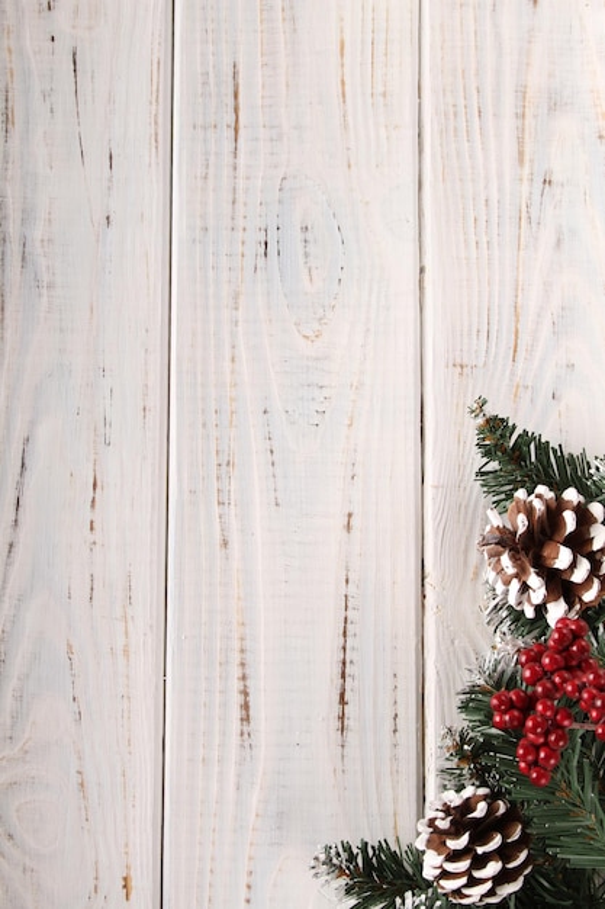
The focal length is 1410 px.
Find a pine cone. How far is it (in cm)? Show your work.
Location: (475, 847)
Edge pixels: (446, 792), (501, 899)
Size in the image = √((501 - 446)² + (899 - 792)²) = 120 px
Real size ≈ 5.0 cm
Distance from the camera = focal length · real size / size in the image = 1410 · 5.0 / 120 = 58.8 cm
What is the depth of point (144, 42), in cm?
70.3
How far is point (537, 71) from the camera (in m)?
0.706
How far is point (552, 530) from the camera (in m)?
0.608
